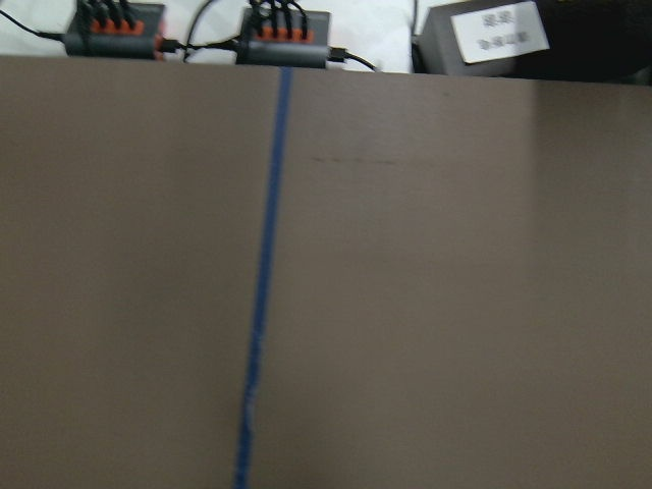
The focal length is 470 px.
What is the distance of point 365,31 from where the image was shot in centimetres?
51.0

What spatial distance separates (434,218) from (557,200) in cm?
10.3

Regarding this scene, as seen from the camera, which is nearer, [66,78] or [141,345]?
[141,345]

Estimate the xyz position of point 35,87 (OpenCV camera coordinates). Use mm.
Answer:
(-244, -130, 392)

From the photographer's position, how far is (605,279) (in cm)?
37.5

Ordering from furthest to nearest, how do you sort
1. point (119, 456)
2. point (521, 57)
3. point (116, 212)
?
point (521, 57) > point (116, 212) > point (119, 456)

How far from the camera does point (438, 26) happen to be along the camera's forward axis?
0.422 meters

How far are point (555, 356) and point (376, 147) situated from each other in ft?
0.712

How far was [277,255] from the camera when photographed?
373 mm

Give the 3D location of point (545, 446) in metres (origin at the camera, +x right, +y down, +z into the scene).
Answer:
(0.165, 0.154, 0.356)

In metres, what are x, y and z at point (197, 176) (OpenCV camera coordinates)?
(-0.105, -0.054, 0.382)

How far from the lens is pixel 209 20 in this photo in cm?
51.9

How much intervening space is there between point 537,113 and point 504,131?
3.3cm

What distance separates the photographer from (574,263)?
0.377 meters

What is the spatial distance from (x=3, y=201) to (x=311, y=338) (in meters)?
0.270

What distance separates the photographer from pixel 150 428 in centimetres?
35.2

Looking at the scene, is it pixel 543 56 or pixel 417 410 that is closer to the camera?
pixel 417 410

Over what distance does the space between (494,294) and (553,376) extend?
76mm

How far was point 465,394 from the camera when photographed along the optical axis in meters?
0.360

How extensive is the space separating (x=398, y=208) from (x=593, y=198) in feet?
0.525

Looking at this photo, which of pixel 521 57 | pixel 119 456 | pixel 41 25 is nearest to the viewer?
pixel 119 456

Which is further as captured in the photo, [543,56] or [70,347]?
[543,56]

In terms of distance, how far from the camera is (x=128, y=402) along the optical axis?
0.355m
